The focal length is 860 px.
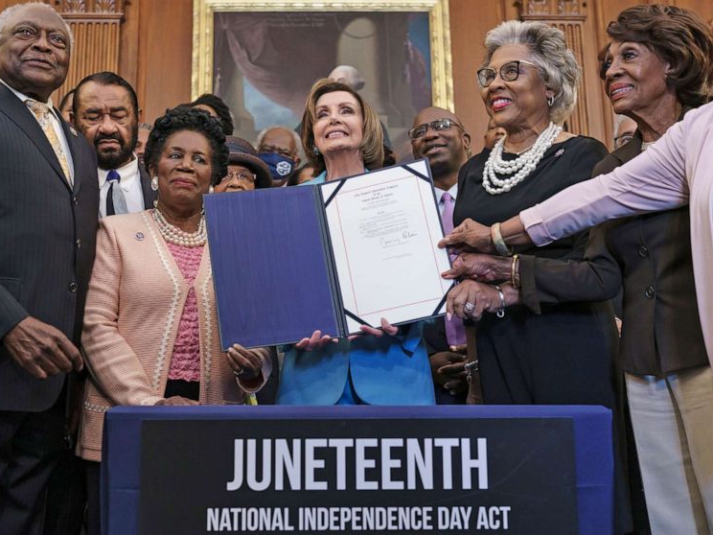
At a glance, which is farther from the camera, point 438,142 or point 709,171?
point 438,142

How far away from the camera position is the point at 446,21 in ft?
21.5

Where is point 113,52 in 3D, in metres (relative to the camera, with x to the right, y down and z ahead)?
(-1.82, -1.61, 6.41)

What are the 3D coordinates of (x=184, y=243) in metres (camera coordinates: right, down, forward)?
(-0.52, -0.07, 2.59)

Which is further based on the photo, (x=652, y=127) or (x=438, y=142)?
(x=438, y=142)

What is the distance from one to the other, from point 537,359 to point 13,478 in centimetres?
142

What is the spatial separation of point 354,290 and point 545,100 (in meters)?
0.85

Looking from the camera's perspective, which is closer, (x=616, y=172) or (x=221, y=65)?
(x=616, y=172)

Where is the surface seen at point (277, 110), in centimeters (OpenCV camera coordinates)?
(-59, -116, 639)

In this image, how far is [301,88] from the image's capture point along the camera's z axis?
6.46m

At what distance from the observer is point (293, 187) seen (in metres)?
2.35

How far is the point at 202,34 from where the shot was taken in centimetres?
644

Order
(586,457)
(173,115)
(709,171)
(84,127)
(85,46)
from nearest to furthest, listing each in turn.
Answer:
(586,457)
(709,171)
(173,115)
(84,127)
(85,46)

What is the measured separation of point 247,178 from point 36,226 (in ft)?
5.01

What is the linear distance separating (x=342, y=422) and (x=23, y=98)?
151 cm

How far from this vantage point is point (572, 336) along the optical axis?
7.77 ft

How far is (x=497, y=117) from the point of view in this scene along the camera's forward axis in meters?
2.57

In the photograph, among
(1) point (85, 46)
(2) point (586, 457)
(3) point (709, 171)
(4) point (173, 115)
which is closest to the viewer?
(2) point (586, 457)

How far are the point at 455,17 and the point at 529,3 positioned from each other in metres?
0.57

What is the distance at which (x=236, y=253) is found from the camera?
2.25 meters

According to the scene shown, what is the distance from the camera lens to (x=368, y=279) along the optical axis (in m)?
2.27

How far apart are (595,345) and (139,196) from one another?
1.92 m

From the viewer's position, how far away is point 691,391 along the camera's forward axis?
2.13 metres
